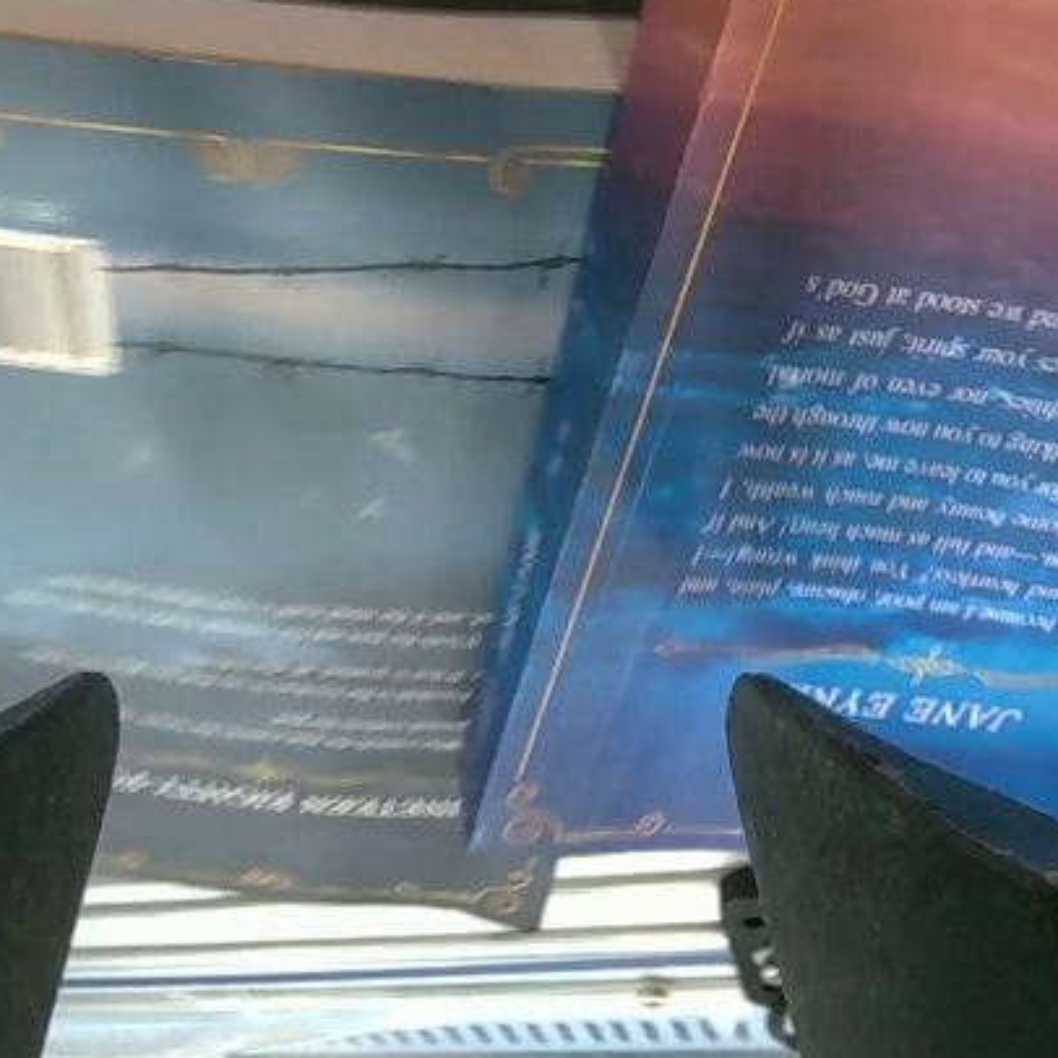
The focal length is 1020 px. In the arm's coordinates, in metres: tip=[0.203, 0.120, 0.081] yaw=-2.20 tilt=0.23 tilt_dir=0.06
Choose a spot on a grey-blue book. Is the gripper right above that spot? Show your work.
Grey-blue book: at (212, 415)
Where the gripper would land: (456, 523)
Gap right in the image ≈ -0.040 m
Gap up in the image ≈ 0.021 m
Image right, in the arm's axes = (cos(yaw), sin(yaw)) = (cos(-2.20), sin(-2.20)) = (-0.589, -0.808)
Image up, in the arm's axes = (-sin(yaw), cos(yaw)) = (0.808, -0.589)
Move = gap right × image right + gap up × image up = -0.040 × (-0.589, -0.808) + 0.021 × (0.808, -0.589) = (0.041, 0.020) m
Goal = tip + move = (0.203, 0.120) + (0.041, 0.020) = (0.244, 0.140) m
Length of the move = √(0.041² + 0.020²) = 0.046 m
Lined up (within 0.02 m)? 0.046 ≥ 0.02, so no
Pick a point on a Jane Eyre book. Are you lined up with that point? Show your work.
Jane Eyre book: at (915, 389)
Where the gripper would land: (456, 523)
Gap right in the image ≈ 0.064 m
Gap up in the image ≈ 0.040 m
Image right, in the arm's axes = (cos(yaw), sin(yaw)) = (cos(-2.20), sin(-2.20)) = (-0.589, -0.808)
Image up, in the arm's axes = (-sin(yaw), cos(yaw)) = (0.808, -0.589)
Move = gap right × image right + gap up × image up = 0.064 × (-0.589, -0.808) + 0.040 × (0.808, -0.589) = (-0.005, -0.075) m
Goal = tip + move = (0.203, 0.120) + (-0.005, -0.075) = (0.198, 0.045) m
Length of the move = √((-0.005)² + (-0.075)²) = 0.075 m
Lined up (within 0.02 m)? 0.075 ≥ 0.02, so no
